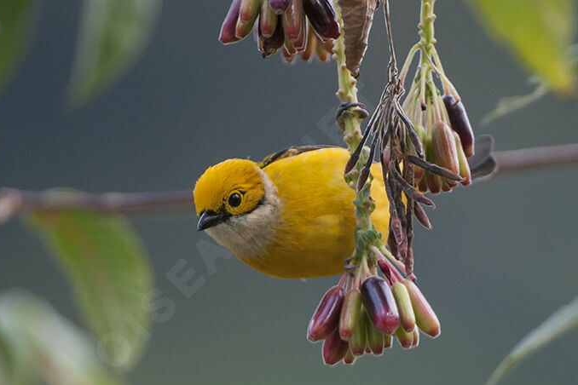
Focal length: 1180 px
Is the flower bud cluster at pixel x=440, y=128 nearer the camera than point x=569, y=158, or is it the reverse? The flower bud cluster at pixel x=440, y=128
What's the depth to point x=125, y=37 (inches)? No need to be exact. About 22 inches
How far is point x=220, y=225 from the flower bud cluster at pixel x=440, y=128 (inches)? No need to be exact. About 8 inches
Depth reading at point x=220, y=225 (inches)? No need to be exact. About 23 inches
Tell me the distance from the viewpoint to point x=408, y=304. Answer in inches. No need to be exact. About 16 inches
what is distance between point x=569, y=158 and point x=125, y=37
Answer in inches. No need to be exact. About 8 inches
